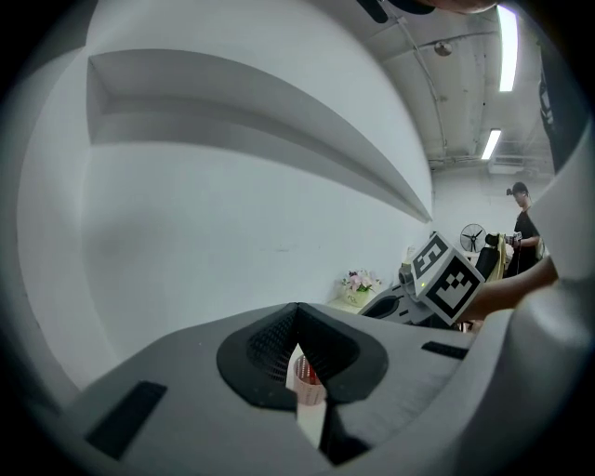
> Can you see whether pixel (216,263) or pixel (310,269) is farther from the camera?
Pixel (310,269)
> How far from the camera would you say pixel (415,158) is?
~1.043 m
> Camera-wise, pixel (243,257) or pixel (333,289), which is closer?
Pixel (243,257)
> Please compute the straight-line distance between pixel (346,308) and pixel (243,257).
~0.529 m
> Please verify whether the lens is less than 0.45 m from pixel (346,308). True or false?
False
